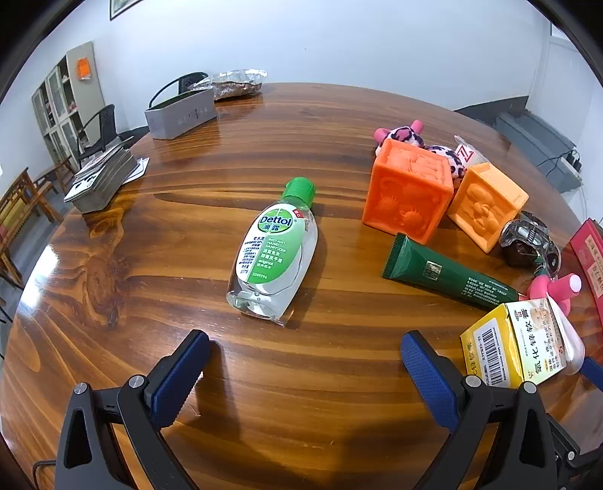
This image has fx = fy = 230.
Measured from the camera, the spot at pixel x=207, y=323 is 12.0 cm away.
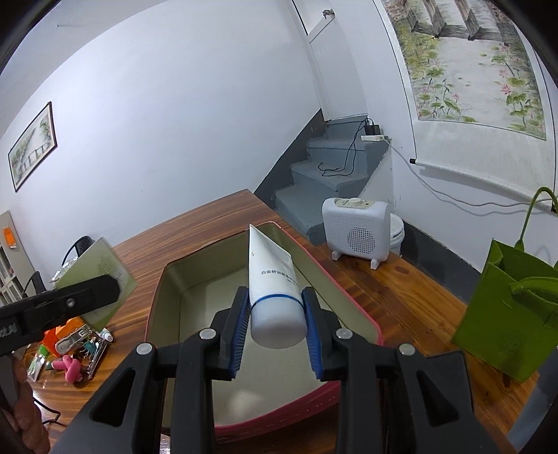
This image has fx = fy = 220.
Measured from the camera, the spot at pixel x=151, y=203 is 177.4 cm away.
